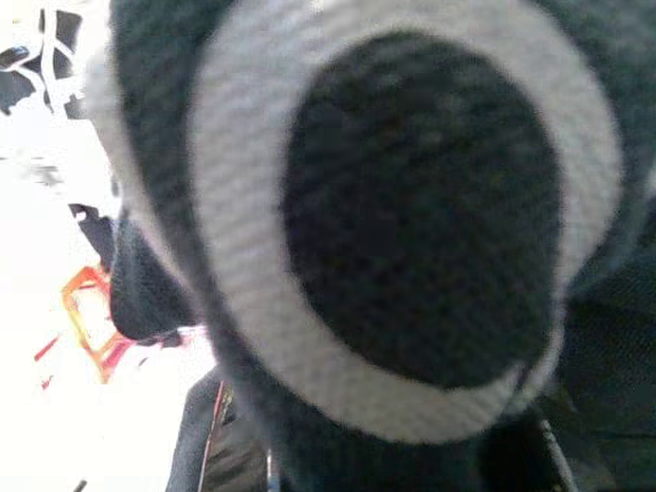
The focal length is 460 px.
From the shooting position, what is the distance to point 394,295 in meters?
0.062

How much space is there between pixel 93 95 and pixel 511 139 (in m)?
0.053

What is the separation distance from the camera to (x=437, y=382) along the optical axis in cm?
6.6

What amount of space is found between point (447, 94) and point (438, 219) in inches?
0.63

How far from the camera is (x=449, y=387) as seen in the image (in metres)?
0.067

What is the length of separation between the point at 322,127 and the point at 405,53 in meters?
0.014

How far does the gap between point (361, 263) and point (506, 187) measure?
22 millimetres

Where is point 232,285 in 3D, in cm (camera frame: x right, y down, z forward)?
(-1.3, 0.5, 6.4)

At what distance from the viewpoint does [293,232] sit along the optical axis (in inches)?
2.39

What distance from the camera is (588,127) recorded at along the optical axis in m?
0.061

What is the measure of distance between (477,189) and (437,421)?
0.112 feet

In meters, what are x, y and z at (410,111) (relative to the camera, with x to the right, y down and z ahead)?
(0.011, -0.017, 0.058)

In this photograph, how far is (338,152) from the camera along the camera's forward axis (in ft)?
0.190

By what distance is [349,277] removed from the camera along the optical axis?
0.062 meters

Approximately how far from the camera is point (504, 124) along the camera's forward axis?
0.060m

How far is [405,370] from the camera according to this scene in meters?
0.065

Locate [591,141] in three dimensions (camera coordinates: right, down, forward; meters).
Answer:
(0.036, -0.014, 0.063)

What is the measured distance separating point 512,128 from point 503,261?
18 mm
